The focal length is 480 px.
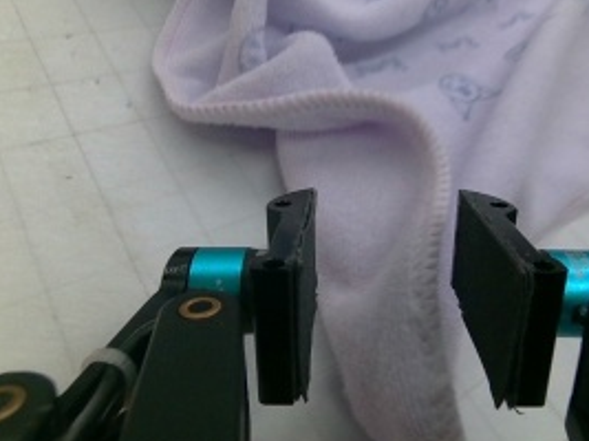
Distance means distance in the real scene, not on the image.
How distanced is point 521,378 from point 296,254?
0.133 feet

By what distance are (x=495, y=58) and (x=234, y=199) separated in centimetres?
14.3

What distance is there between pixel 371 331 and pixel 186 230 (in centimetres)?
6.3

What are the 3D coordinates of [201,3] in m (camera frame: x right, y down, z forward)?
(-0.033, -0.079, 0.175)

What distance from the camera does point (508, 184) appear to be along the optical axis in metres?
0.159

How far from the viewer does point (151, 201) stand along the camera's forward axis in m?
0.140

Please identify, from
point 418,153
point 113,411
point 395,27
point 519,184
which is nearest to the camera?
point 113,411

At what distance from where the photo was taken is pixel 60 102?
155mm

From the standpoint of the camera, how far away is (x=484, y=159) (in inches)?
6.46

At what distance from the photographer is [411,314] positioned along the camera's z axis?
0.092 meters

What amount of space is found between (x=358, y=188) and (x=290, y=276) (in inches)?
2.44

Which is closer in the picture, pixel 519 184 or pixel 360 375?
pixel 360 375

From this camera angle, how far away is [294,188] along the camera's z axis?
137 mm

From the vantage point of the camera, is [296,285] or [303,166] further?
[303,166]

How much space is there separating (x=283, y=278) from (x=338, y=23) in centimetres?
13.0

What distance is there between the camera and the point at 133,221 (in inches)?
5.30

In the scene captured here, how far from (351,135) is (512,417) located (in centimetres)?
8.8

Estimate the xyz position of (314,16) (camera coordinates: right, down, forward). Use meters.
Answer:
(0.007, -0.072, 0.168)

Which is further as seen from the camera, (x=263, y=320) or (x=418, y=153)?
(x=418, y=153)

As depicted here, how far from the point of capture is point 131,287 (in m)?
0.123

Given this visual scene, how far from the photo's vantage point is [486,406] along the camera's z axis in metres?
0.122

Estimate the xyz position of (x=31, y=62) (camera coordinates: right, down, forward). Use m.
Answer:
(-0.085, -0.051, 0.162)

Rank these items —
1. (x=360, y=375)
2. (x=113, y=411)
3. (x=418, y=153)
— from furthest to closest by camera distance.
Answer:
(x=418, y=153)
(x=360, y=375)
(x=113, y=411)
